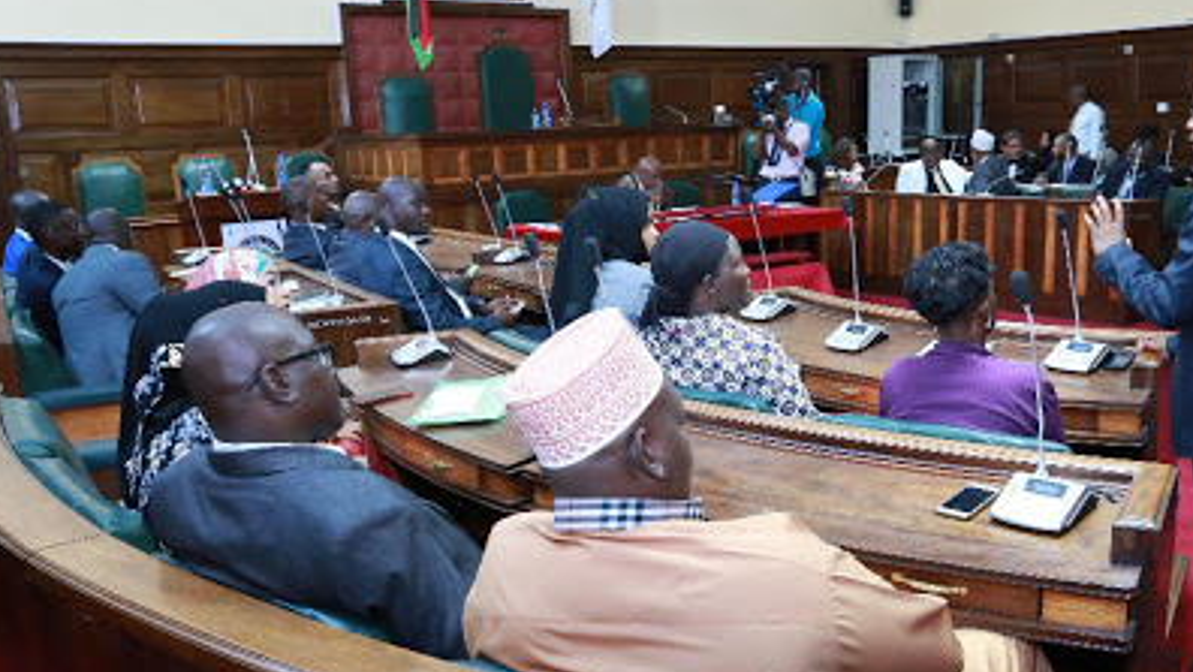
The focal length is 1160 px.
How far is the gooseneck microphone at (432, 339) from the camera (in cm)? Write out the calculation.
Opposite edges: (388, 235), (448, 357)
Actual span across the view ≈ 37.7 cm
Apparent span = √((448 − 388)² + (357 − 235)²) = 136 px
Distance = focal length × actual span / apparent span = 1160 × 37.7 / 136 = 321.6 cm
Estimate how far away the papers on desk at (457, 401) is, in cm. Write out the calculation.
Opposite edges: (409, 417), (506, 409)
Actual span across the view ≈ 21.9 cm
Apparent span = √((506 − 409)² + (417 − 409)²) = 97 px
Distance = focal length × actual span / apparent span = 1160 × 21.9 / 97 = 261.9 cm
